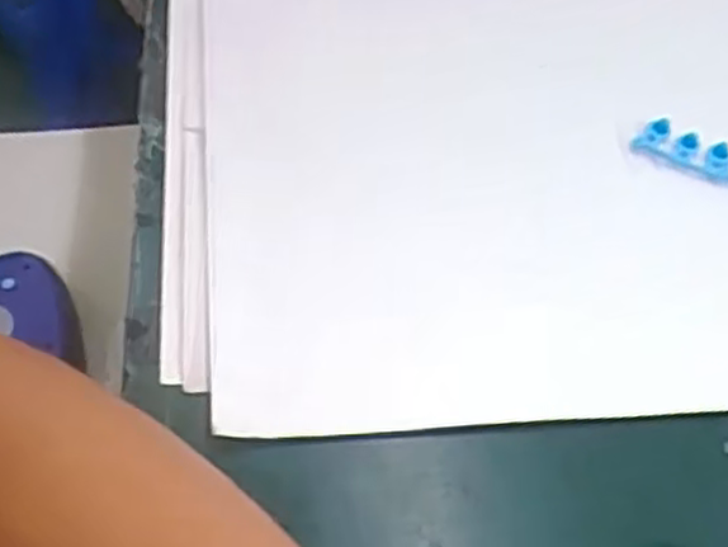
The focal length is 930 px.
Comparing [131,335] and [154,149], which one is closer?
[131,335]

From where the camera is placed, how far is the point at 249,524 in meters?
0.337

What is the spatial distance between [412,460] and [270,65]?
1043mm

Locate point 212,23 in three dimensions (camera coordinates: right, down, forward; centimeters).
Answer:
(-21.4, -35.3, 131.5)

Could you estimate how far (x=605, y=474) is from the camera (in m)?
0.417

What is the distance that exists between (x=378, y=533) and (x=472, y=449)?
2.22 inches

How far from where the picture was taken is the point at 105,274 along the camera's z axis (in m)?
1.132

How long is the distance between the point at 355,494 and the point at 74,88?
1366mm

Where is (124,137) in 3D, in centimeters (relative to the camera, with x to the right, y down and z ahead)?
(-27.3, -15.5, 105.8)

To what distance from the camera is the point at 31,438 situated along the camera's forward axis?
1.095 feet

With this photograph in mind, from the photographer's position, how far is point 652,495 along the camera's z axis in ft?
1.369

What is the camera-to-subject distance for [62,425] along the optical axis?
1.133 feet

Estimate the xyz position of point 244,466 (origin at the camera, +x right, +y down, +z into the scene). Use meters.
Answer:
(-0.053, 0.086, 0.412)

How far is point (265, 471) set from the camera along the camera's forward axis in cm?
41.0

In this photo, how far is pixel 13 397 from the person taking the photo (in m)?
0.354

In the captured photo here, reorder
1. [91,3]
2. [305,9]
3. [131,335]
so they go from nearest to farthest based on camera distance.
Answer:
[131,335] < [305,9] < [91,3]

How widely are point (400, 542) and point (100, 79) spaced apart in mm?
1329

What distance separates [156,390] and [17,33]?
128.0 centimetres

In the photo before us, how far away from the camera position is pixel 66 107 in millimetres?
1646

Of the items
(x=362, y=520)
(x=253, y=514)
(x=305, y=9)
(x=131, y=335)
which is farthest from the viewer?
(x=305, y=9)

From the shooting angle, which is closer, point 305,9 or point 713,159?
point 713,159

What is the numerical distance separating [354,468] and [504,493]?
2.65 inches

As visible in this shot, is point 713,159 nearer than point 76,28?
Yes
